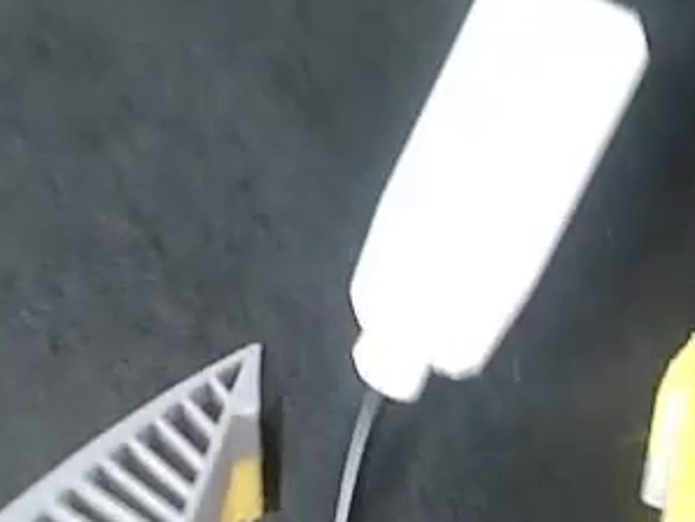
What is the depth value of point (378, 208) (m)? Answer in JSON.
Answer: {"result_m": 0.160}
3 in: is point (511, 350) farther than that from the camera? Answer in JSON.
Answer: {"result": true}
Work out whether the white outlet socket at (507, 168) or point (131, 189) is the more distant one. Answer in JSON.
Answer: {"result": "point (131, 189)"}
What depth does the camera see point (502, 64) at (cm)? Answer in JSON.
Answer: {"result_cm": 13.3}
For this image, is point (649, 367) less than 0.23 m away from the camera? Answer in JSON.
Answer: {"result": true}
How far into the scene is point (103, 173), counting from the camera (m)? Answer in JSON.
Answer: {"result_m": 0.164}
